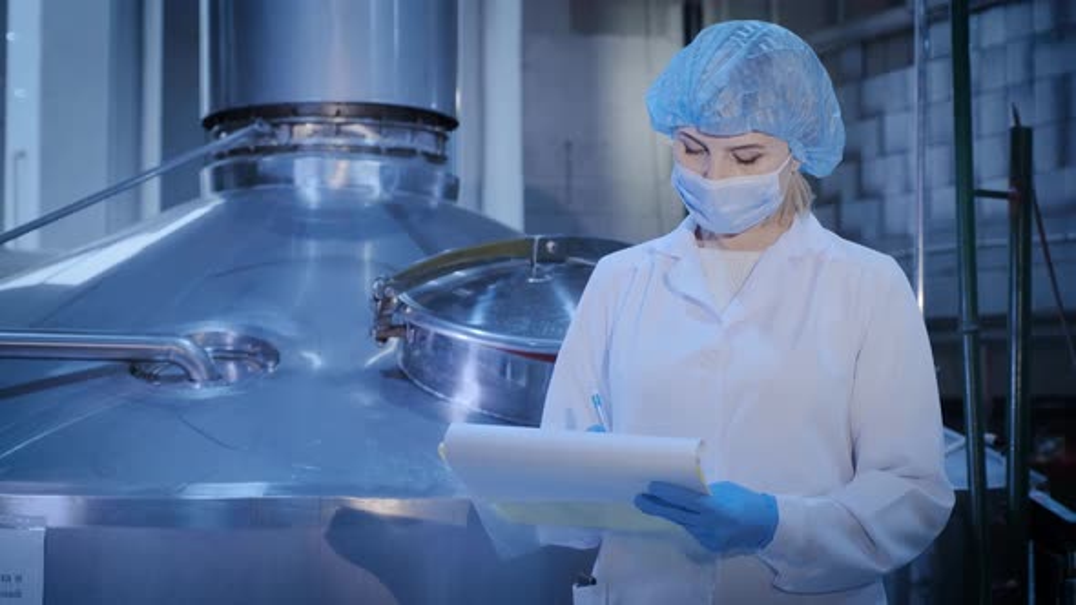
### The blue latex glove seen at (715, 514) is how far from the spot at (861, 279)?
Best guess: 0.41 meters.

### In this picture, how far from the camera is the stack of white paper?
Looks like 2.26 meters.

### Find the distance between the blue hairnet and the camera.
The depth is 2.48 meters.

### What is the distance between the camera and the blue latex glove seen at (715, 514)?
It's 2.28 meters away.

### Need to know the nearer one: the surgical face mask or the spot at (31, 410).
The surgical face mask, it seems.

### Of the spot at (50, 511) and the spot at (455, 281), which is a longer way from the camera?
Farther: the spot at (455, 281)

